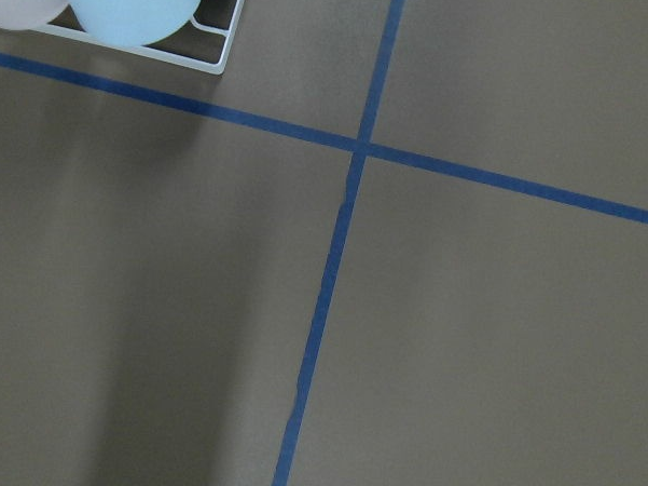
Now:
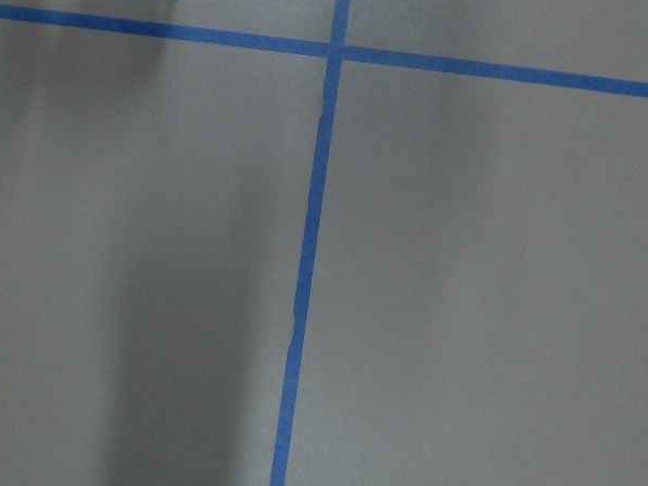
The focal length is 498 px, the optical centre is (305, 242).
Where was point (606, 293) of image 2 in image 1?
[586, 397]
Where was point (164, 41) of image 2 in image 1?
[203, 118]
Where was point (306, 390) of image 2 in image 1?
[301, 463]
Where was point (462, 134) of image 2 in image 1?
[468, 236]
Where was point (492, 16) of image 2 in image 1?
[505, 132]
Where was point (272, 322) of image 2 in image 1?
[275, 394]
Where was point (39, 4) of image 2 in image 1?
[88, 69]
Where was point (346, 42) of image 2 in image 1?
[372, 140]
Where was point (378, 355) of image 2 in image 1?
[373, 436]
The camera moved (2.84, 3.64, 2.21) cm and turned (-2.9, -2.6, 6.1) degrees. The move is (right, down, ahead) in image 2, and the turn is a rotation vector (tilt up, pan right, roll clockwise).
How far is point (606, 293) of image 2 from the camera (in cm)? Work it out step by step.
Match in image 1: (586, 397)
Lens distortion: small
Without the rotation = (586, 397) rotated by (2.9, 2.6, -6.1) degrees = (627, 342)
Shift in y = 342 - 293 = 49 px
Pixels from centre = 342 - 242 = 100 px
Depth = (focal length * move down - pixels from centre * move ahead) / shift = (498 * 3.64 - 100 * 2.21) / 49 = (1812.72 - 221) / 49 = 1591.72 / 49 = 32.5 cm
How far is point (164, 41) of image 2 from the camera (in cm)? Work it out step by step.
Match in image 1: (203, 118)
Lens distortion: small
Without the rotation = (203, 118) rotated by (2.9, 2.6, -6.1) degrees = (211, 103)
Shift in y = 103 - 41 = 62 px
Pixels from centre = 103 - 242 = -139 px
Depth = (focal length * move down - pixels from centre * move ahead) / shift = (498 * 3.64 - (-139) * 2.21) / 62 = (1812.72 - (-307.19)) / 62 = 2119.91 / 62 = 34.2 cm
